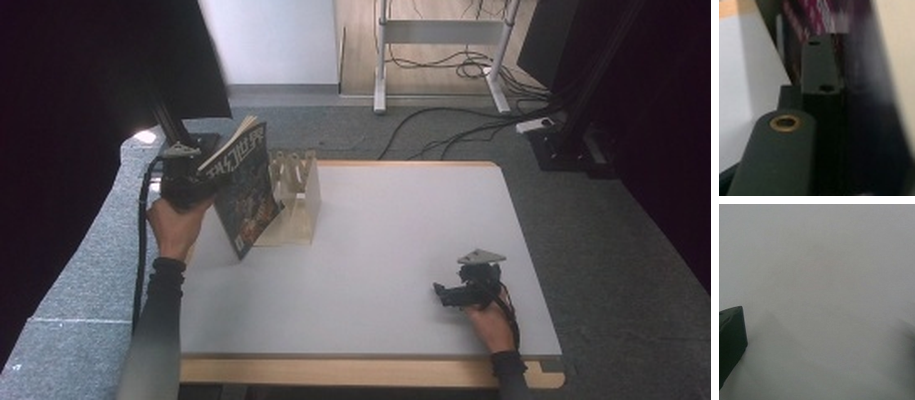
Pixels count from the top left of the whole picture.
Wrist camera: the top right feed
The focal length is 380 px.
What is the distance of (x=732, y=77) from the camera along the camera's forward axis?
0.35 meters

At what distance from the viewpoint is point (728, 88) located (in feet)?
1.14

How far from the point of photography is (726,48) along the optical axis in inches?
14.75

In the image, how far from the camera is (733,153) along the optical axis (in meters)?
0.31

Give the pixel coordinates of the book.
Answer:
(912, 35)

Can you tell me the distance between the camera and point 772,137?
0.07 meters

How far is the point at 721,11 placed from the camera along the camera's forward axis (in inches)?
16.13

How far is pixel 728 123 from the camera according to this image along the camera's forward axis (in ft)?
1.08

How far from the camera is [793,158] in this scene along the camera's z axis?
0.07 m
